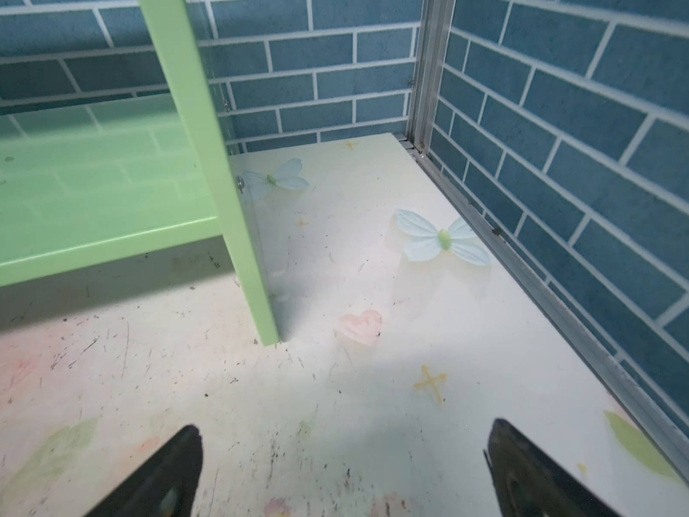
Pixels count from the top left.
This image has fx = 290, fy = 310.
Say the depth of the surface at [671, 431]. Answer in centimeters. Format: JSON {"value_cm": 19.3}
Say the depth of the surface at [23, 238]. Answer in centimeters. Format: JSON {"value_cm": 13.0}
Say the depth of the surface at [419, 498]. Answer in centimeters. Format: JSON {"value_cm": 16.5}
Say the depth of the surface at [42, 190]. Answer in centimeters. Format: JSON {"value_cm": 15.7}
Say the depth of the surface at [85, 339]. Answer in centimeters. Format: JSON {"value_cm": 23.9}
